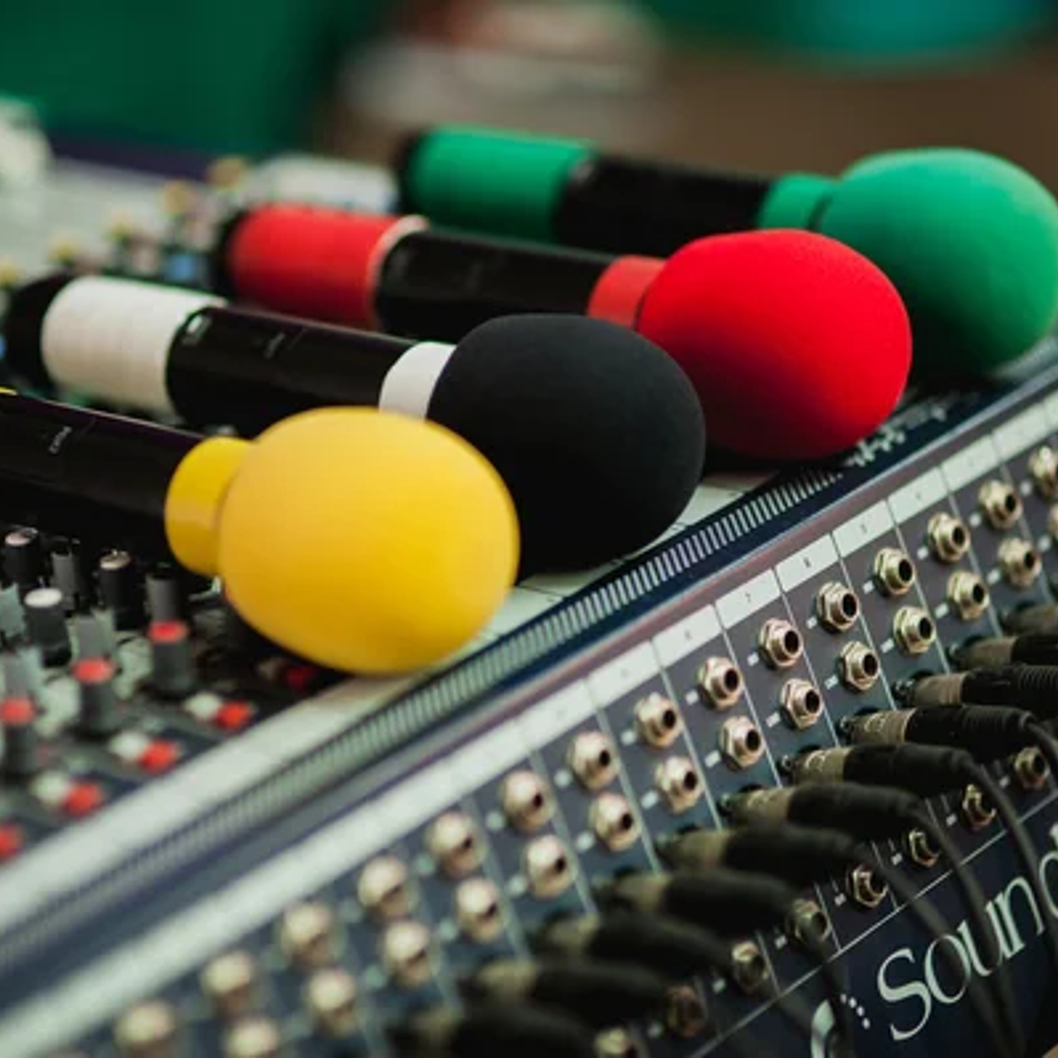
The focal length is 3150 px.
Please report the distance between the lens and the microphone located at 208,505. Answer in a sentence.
Seen from the camera, the microphone located at 208,505 lies at a depth of 90.0cm.
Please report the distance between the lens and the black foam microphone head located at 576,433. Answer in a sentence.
Seen from the camera, the black foam microphone head located at 576,433 lies at a depth of 90.9cm.
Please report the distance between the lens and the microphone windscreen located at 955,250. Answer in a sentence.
Seen from the camera, the microphone windscreen located at 955,250 lies at a depth of 104.8cm.
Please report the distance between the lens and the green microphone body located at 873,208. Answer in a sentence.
Seen from the camera, the green microphone body located at 873,208 lies at a depth of 106.3cm.
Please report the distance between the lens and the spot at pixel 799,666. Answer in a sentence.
Seen from the camera, the spot at pixel 799,666 lies at a depth of 96.0cm.
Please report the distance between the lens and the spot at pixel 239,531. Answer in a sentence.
Seen from the camera, the spot at pixel 239,531 lies at a depth of 87.0cm.
